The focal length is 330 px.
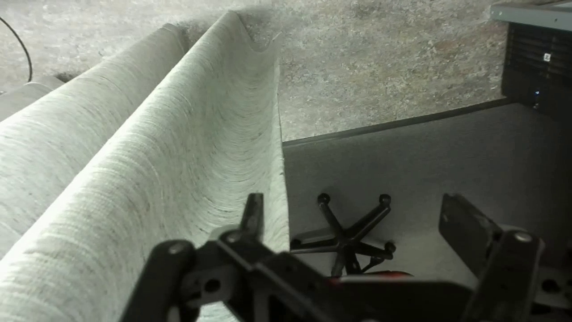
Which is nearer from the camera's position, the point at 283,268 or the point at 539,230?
the point at 283,268

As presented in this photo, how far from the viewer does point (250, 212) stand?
0.137 m

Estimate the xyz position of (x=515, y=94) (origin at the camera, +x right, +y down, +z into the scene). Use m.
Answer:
(0.953, -0.287, 1.377)

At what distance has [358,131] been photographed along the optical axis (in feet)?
5.077

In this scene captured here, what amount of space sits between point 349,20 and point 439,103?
577 millimetres

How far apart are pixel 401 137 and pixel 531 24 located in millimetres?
634

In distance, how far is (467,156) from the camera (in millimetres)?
1610

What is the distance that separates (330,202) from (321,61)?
2.383ft

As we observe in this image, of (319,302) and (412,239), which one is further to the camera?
(412,239)

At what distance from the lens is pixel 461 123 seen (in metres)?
1.530

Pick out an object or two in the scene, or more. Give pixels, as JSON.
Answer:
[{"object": "curtain", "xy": [178, 134]}]

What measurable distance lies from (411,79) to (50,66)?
1.560m

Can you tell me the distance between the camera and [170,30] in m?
1.171

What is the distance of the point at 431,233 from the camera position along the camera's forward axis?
6.033 feet

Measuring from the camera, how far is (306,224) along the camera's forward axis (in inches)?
70.56

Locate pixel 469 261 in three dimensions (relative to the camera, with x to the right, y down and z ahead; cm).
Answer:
(7.4, 4.0, 13.3)

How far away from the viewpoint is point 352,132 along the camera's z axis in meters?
1.550

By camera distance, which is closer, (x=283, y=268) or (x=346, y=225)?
(x=283, y=268)
